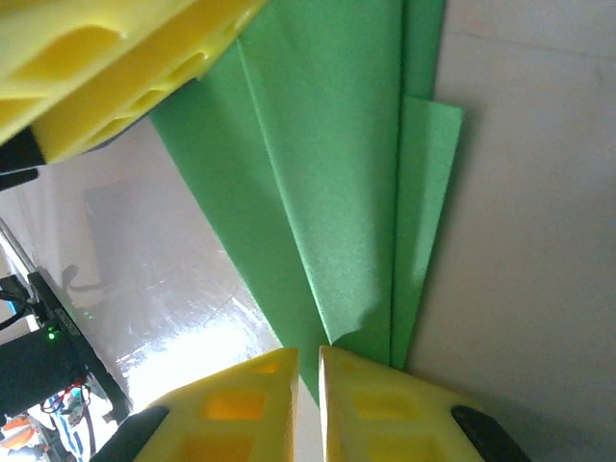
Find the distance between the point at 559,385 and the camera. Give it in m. That's 0.058 metres.
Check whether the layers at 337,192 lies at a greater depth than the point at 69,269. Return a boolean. false
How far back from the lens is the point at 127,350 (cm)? The camera is 24.0 centimetres from the point at 127,350.
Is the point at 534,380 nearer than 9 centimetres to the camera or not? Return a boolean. true
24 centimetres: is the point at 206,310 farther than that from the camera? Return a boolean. false
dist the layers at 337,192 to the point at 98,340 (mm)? roughly 292 millimetres
